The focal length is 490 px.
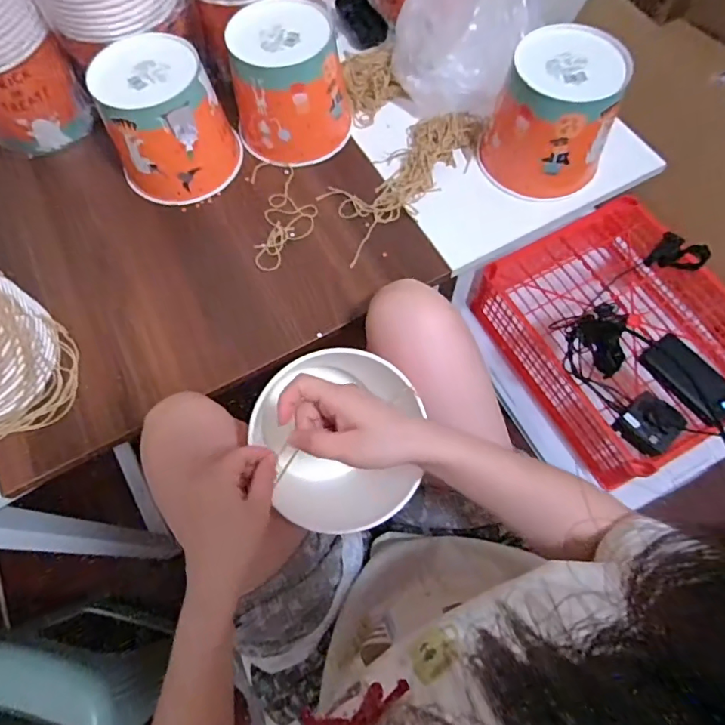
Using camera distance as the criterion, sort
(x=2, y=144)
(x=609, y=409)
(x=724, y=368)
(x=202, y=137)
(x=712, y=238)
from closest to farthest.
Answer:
(x=202, y=137) → (x=2, y=144) → (x=609, y=409) → (x=724, y=368) → (x=712, y=238)

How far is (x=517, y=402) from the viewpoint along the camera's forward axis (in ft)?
3.28

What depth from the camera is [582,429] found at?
35.95 inches

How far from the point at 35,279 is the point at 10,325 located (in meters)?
0.15

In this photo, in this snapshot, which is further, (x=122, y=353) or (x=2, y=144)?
(x=2, y=144)

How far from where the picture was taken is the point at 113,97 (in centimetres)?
56.8

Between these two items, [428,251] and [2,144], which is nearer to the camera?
[428,251]

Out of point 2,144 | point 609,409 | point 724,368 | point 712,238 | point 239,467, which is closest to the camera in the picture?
point 239,467

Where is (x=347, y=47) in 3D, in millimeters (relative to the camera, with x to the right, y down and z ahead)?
(-25, -500, 782)

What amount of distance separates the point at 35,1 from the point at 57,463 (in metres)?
0.53

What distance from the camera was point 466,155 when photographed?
26.92 inches

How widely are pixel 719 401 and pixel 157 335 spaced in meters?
0.89

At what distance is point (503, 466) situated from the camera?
389 mm

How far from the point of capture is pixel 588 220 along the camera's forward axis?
38.60 inches

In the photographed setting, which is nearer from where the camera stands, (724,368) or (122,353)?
(122,353)

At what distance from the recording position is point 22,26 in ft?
1.93

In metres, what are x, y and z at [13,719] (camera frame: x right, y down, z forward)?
(-0.499, 0.511, 0.705)

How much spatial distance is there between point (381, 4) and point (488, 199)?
37.9 cm

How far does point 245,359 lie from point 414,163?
34.1cm

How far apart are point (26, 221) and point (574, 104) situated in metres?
0.71

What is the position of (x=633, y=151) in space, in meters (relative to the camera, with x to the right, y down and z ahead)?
(0.374, -0.292, 0.681)

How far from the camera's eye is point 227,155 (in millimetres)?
669

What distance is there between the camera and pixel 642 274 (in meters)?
1.03
